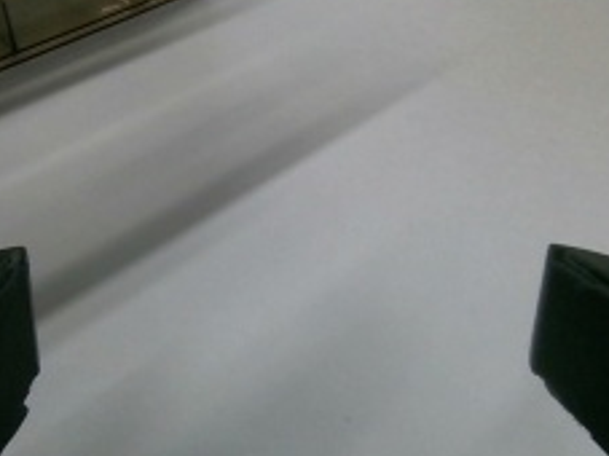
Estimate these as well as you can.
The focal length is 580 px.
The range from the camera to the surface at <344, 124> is 191 millimeters.
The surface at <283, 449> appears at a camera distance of 123 millimeters.
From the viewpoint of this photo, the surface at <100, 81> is 185 millimeters away.
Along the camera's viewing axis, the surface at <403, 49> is 223 millimeters out.
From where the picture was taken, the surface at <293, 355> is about 137 millimeters away.
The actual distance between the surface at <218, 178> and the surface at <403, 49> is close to 97 millimeters.
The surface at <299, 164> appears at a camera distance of 177 millimeters.
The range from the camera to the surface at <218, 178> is 167 millimeters.
